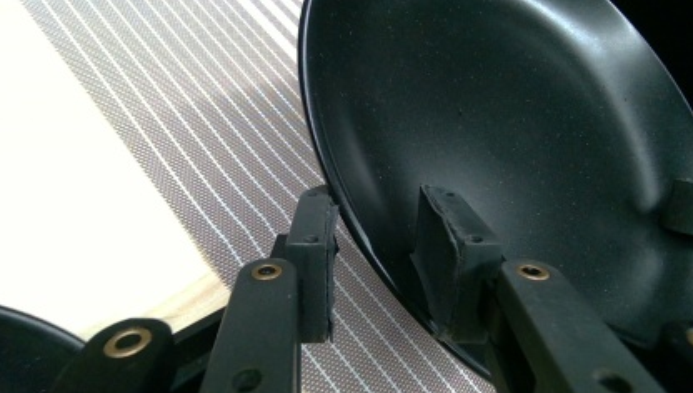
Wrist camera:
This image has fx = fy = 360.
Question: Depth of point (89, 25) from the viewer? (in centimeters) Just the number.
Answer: 24.5

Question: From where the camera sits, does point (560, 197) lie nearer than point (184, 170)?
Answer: yep

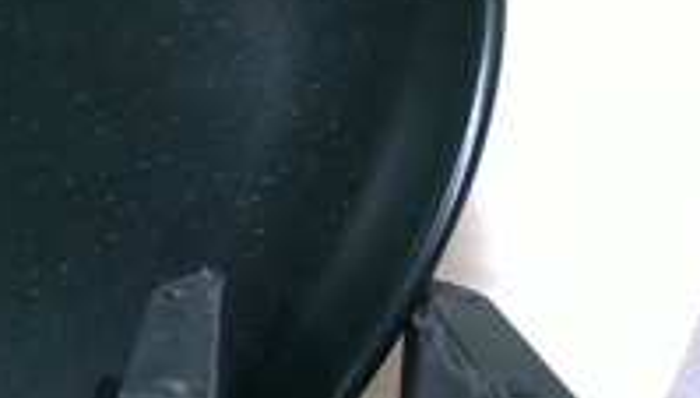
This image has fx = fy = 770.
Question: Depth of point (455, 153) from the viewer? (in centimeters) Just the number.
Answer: 9.9

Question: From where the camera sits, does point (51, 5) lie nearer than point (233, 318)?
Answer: nope

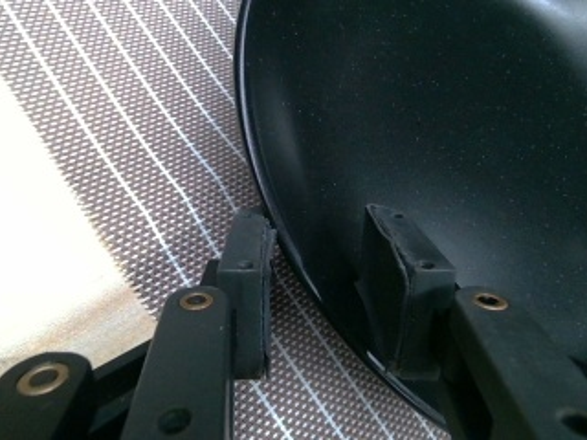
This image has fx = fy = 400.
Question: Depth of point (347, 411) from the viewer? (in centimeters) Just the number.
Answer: 11.9

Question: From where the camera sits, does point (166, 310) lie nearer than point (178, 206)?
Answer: yep

